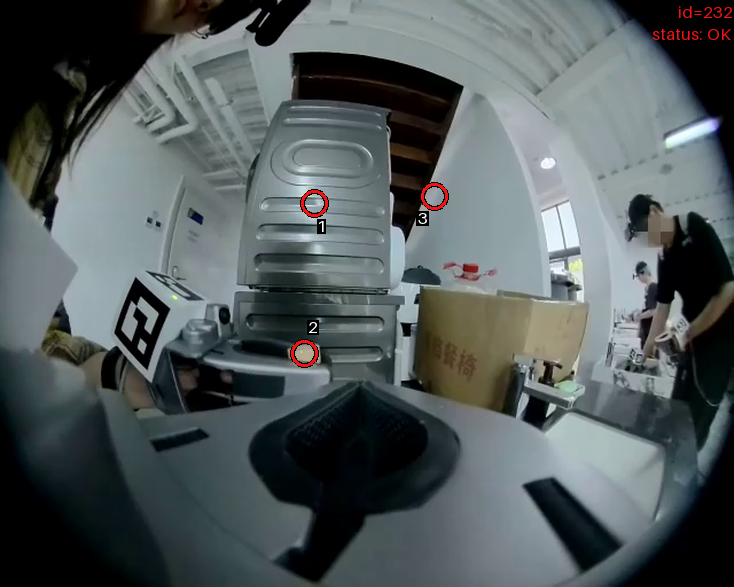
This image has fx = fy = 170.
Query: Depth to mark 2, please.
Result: around 5.6 inches
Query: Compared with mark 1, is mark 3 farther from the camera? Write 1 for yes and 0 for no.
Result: 1
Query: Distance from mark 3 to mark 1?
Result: around 55.6 inches
